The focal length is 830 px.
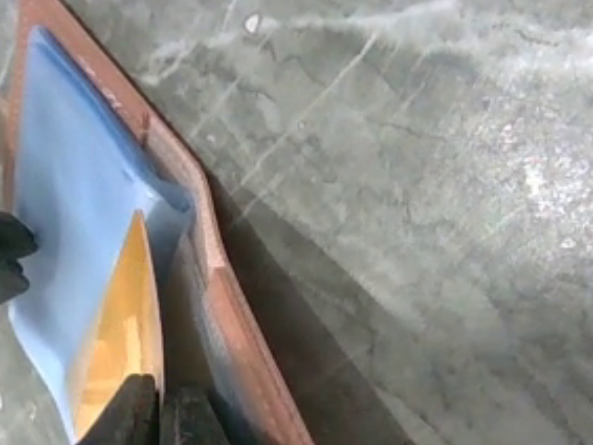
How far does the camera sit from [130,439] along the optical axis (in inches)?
4.31

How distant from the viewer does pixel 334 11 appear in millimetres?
126

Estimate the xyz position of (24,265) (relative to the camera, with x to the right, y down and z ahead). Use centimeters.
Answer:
(-7.4, 1.2, 21.8)

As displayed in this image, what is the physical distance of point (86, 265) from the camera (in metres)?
0.187

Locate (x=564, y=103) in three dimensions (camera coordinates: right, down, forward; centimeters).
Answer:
(3.1, -1.3, 10.0)

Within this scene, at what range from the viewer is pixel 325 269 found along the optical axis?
0.138m

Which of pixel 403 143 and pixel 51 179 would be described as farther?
pixel 51 179

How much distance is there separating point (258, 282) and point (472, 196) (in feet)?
0.172

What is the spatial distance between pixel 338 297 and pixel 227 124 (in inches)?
1.51

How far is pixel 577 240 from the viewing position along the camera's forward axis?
10.2 cm

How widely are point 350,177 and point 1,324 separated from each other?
0.188 meters

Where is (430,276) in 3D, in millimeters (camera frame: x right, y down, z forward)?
(19, 8, 121)

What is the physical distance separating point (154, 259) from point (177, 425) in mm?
52

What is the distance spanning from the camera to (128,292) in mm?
167

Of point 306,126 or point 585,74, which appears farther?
point 306,126

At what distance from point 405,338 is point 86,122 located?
8.8 cm

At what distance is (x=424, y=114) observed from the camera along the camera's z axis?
0.116m

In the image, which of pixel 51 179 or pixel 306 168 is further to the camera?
pixel 51 179

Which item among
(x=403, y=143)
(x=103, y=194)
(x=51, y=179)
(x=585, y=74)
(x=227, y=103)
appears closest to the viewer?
(x=585, y=74)

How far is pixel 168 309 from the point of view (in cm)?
17.1

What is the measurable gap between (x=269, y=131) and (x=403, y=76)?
31 mm

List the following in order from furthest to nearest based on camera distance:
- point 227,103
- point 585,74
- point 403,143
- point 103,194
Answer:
point 103,194 > point 227,103 > point 403,143 > point 585,74

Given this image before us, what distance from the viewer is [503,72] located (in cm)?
10.6
